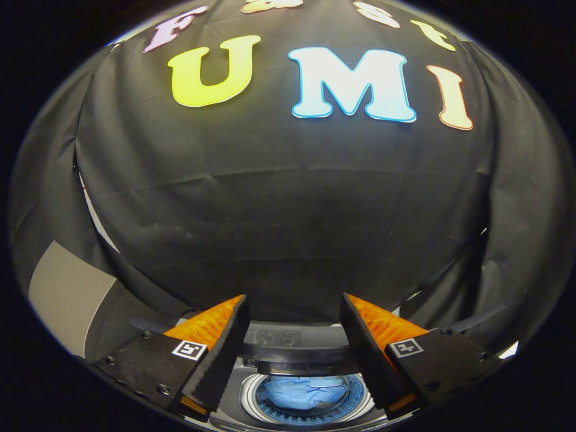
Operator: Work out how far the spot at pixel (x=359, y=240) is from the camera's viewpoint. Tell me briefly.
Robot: Maybe 66.8 centimetres.
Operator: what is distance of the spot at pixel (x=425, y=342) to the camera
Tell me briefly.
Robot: Looks like 5.5 centimetres.
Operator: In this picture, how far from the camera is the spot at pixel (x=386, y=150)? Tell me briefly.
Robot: Somewhere near 49.5 centimetres.
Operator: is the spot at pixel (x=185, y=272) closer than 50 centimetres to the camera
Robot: No.
